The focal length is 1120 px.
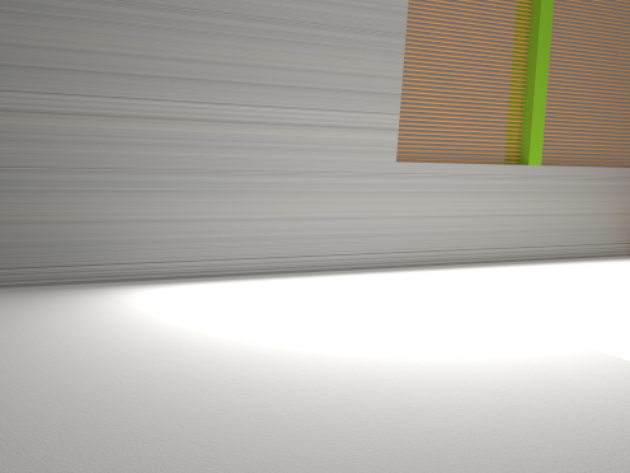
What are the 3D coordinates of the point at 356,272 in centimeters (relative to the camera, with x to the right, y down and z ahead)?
(24, 21, 688)

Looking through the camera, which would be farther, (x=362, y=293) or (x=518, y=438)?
(x=362, y=293)

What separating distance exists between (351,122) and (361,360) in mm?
2366

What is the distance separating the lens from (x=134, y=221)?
19.3 feet

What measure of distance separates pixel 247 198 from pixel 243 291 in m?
0.64

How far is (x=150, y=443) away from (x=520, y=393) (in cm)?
162

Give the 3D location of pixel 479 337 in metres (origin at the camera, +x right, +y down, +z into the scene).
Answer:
(0.75, 0.45, 5.38)

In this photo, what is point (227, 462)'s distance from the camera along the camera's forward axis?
3361 mm

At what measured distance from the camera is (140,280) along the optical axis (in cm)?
598

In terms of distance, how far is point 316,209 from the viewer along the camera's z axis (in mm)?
6705

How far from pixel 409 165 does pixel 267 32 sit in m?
1.42

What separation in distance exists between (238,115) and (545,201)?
2774 mm

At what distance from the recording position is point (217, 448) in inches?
137

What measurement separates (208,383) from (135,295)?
1534mm

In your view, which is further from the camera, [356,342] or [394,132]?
[394,132]

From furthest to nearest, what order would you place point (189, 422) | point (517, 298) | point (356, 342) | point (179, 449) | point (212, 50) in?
point (517, 298)
point (212, 50)
point (356, 342)
point (189, 422)
point (179, 449)

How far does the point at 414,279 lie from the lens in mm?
6846

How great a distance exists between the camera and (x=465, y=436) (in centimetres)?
384

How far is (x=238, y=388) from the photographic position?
414 cm

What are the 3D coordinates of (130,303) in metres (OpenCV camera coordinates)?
(-0.88, 0.32, 5.40)

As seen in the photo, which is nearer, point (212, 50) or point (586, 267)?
point (212, 50)

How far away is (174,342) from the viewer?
4717mm

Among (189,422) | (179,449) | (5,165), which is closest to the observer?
(179,449)
